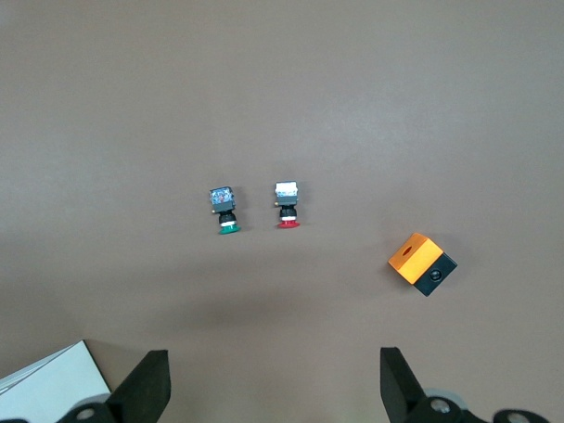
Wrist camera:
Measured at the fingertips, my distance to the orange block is 44.5 centimetres.
